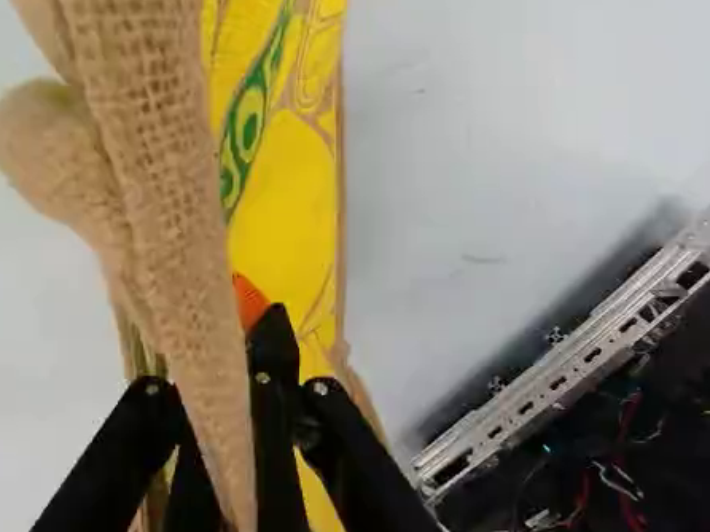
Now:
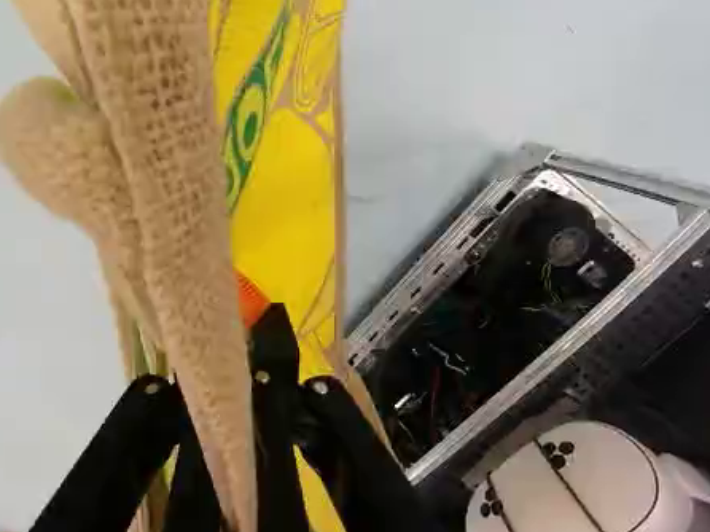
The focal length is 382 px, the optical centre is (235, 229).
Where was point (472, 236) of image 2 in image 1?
[642, 318]
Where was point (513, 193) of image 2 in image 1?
[704, 266]
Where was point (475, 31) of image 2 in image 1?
[670, 46]
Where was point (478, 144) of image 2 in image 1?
[647, 192]
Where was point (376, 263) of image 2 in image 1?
[493, 334]
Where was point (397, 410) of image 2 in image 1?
[529, 527]
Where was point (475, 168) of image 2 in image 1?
[637, 221]
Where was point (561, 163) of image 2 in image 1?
out of view
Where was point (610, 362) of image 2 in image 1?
out of view
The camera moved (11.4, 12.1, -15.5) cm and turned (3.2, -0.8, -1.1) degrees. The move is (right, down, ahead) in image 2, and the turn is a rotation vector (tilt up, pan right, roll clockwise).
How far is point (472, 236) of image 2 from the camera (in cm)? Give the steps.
Match in image 1: (642, 318)
Lens distortion: too large to triangulate
Depth by eye ~ 56.2 cm
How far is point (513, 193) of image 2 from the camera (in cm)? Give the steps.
Match in image 1: (704, 266)
Lens distortion: too large to triangulate
Depth by eye ~ 53.5 cm
